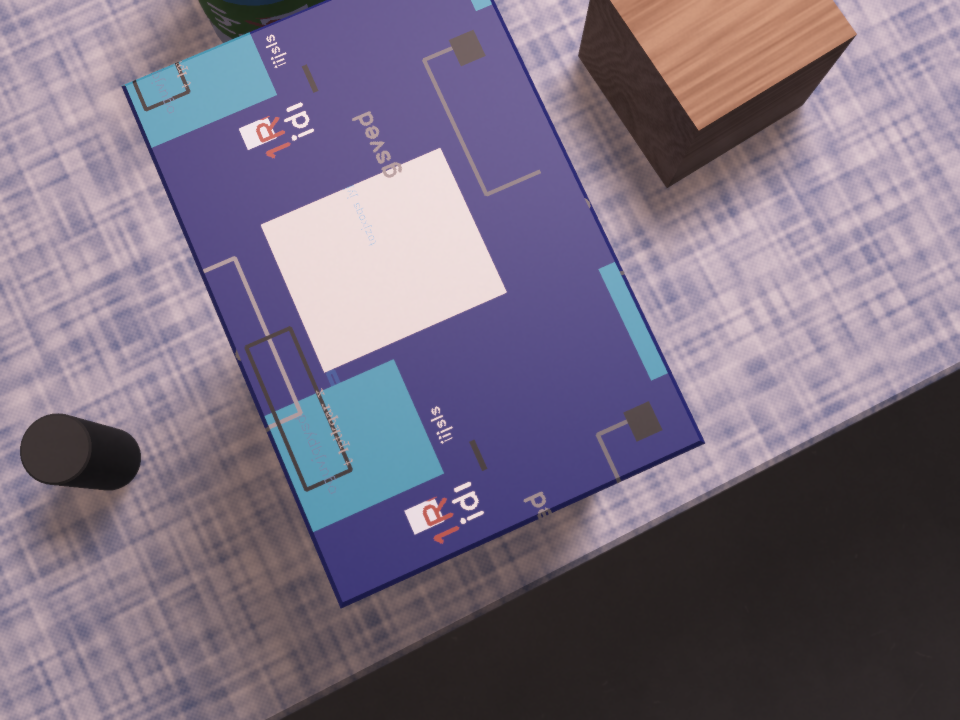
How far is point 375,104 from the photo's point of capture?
18.5cm

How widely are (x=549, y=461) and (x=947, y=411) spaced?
0.98 m

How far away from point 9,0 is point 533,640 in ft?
2.59

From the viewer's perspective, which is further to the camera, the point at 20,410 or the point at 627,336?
the point at 20,410

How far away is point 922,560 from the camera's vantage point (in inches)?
40.72

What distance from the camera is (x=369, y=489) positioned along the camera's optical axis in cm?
17.5

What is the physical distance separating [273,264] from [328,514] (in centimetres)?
4.1

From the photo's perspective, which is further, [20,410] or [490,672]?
[490,672]

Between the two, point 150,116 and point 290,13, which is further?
point 290,13

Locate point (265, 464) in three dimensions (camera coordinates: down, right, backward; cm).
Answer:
(3.1, -6.4, -33.3)

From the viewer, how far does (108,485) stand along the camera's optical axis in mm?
319

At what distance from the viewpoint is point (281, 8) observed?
1.027 ft

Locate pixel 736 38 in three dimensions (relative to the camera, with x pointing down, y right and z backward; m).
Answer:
(-0.086, 0.069, -0.299)

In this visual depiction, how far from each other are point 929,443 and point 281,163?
98.5 centimetres

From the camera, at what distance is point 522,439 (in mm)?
176

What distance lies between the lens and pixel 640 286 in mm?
341

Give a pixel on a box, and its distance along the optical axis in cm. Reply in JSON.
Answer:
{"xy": [408, 279], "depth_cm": 18.0}

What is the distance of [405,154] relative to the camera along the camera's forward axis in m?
0.18
